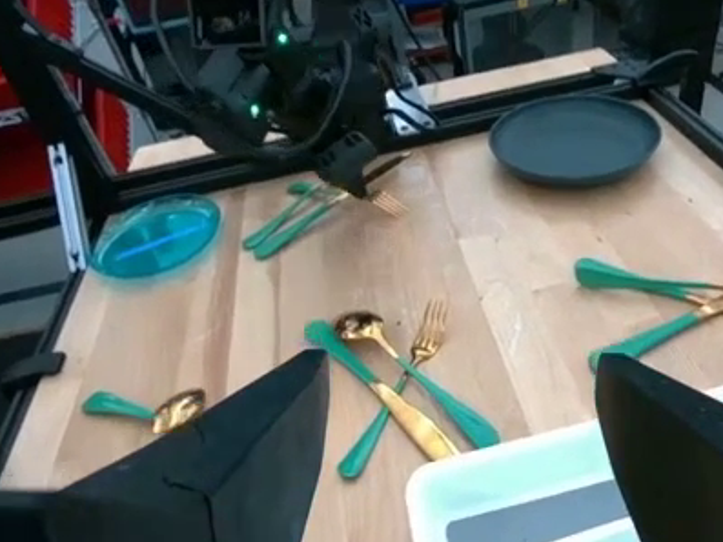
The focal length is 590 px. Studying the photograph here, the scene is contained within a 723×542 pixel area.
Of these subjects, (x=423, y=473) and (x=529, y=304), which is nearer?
(x=423, y=473)

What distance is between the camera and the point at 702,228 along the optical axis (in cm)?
54.6

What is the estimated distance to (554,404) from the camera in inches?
17.23

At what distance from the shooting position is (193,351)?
56.5 centimetres

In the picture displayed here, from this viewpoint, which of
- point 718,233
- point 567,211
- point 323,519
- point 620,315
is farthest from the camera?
point 567,211

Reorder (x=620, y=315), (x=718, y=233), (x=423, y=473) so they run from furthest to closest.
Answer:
(x=718, y=233) > (x=620, y=315) > (x=423, y=473)

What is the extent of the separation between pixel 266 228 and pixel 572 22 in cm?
215.2

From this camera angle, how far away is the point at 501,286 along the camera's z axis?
0.543 m

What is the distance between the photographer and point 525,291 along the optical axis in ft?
1.749

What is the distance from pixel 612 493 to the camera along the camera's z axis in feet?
1.213

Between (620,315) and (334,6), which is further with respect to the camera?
(334,6)

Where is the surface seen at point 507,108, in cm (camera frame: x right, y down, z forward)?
(19.5, -21.8, 77.1)

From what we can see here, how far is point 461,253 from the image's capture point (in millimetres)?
591

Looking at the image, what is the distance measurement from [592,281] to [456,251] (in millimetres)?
139

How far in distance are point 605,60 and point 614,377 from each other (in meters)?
0.878

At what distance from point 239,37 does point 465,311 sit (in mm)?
306

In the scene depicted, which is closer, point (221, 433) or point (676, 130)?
point (221, 433)

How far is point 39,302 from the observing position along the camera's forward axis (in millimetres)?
2203

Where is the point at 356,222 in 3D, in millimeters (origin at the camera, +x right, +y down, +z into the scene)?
(-5, -55, 669)

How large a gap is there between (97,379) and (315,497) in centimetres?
26.3

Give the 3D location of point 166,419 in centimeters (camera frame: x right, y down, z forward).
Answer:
(-16.0, 12.2, 49.8)

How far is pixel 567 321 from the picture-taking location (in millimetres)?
497

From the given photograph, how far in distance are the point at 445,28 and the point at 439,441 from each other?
2.274m
